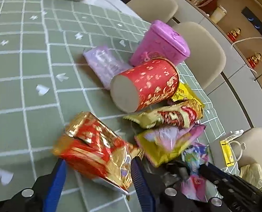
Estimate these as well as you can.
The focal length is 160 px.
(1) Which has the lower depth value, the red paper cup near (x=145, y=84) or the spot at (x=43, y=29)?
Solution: The red paper cup near (x=145, y=84).
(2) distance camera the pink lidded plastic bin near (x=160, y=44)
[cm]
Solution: About 25.3 centimeters.
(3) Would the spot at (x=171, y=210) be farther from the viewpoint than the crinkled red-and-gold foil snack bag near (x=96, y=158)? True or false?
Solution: False.
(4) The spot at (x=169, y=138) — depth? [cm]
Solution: About 19.6 centimeters.
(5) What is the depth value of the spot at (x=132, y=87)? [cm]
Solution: About 18.8 centimeters.
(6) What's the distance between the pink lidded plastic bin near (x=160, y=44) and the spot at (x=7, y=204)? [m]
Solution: About 0.275 meters.
